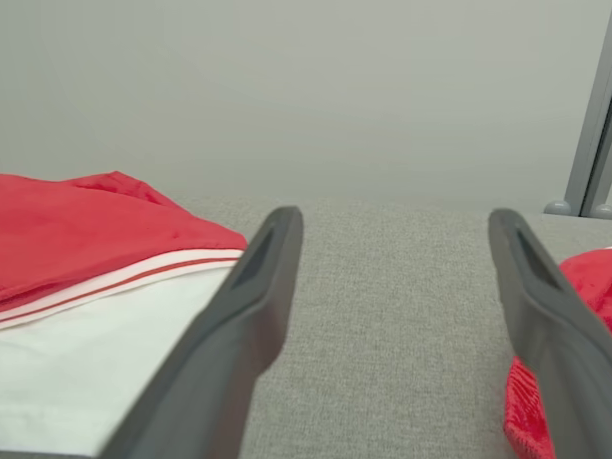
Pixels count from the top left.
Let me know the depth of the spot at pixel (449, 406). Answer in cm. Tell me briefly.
Roughly 23.5cm.
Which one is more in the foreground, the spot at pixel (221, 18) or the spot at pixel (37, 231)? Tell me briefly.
Pretty sure it's the spot at pixel (37, 231).
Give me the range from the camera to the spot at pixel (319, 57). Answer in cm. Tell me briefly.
It's 66.7cm away.
